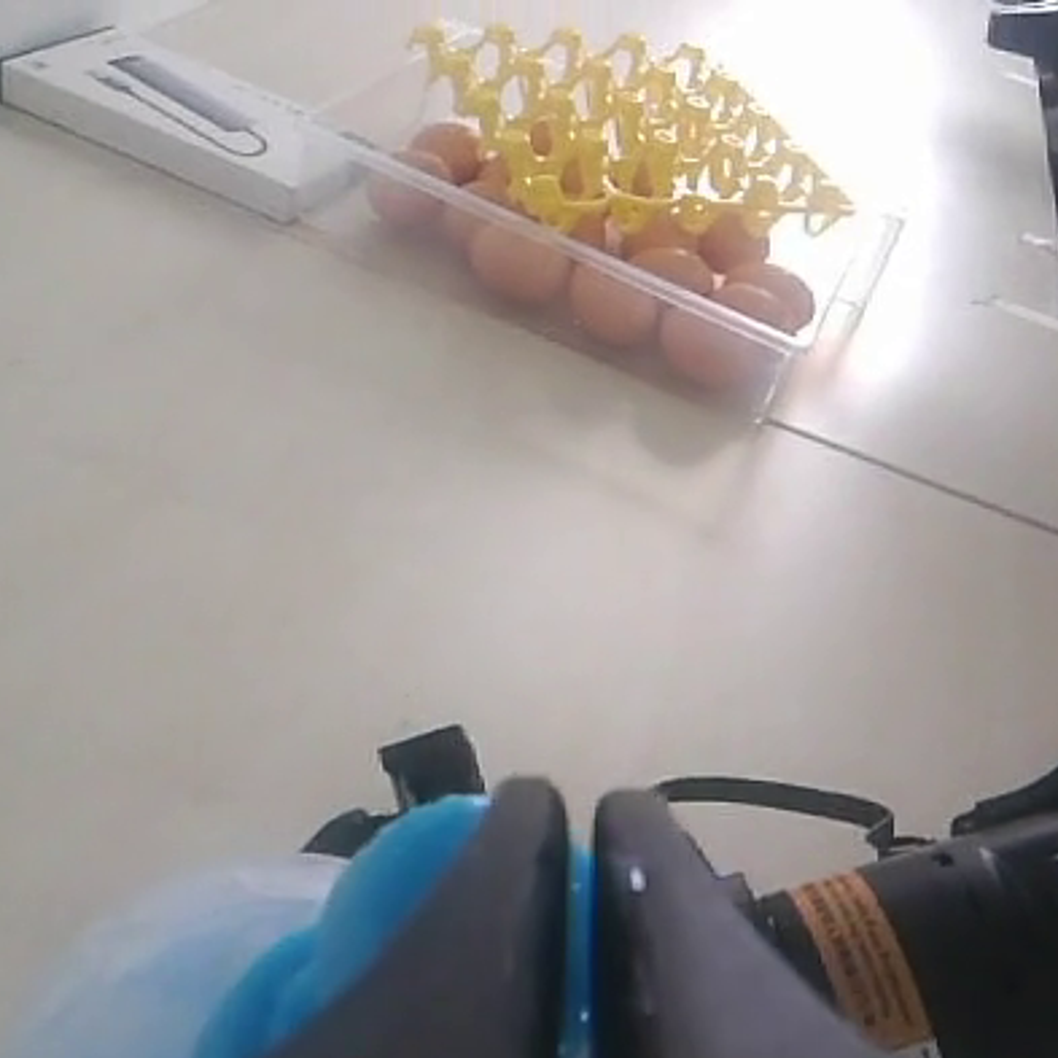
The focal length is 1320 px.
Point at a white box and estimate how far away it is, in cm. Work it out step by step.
Pixel: (173, 114)
Opposite edges: (28, 53), (342, 187)
Size in the image = √((342 - 28)² + (187 - 53)²) = 341 px
Actual size ≈ 18.5 cm
Depth = focal length × actual size / size in the image = 1320 × 18.5 / 341 = 71.6 cm
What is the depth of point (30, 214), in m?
0.650
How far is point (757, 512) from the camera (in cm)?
62.9
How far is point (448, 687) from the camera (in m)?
0.491
